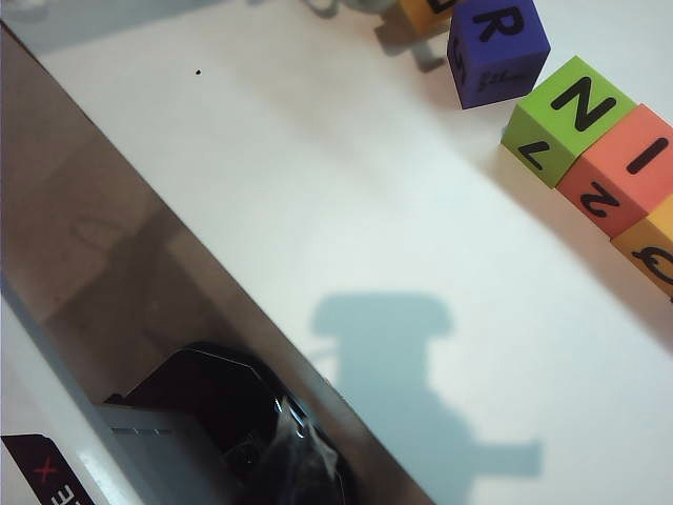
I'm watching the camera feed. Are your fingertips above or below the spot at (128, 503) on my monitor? Above.
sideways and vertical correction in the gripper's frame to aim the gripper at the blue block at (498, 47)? 10.4cm right; 3.1cm up.
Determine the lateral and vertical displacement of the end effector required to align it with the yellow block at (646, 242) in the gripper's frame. 18.7cm right; 6.4cm down.
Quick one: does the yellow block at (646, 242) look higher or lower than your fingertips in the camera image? Higher.
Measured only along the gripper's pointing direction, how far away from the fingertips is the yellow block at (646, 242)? Approx. 19.0cm.
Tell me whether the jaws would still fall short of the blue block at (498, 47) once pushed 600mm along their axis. No.
